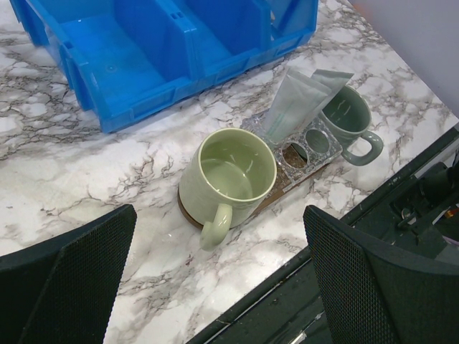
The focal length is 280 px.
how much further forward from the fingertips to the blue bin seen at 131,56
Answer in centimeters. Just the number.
36.5
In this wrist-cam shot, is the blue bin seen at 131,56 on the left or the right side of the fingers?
left
